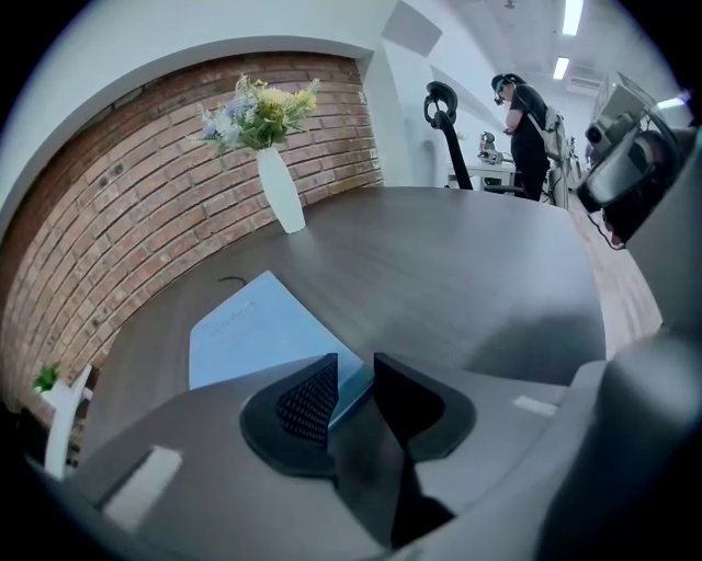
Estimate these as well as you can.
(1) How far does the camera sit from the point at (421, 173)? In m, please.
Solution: 0.714
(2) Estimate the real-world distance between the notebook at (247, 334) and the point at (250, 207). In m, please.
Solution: 0.543
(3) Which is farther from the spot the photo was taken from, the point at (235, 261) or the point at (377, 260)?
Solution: point at (235, 261)
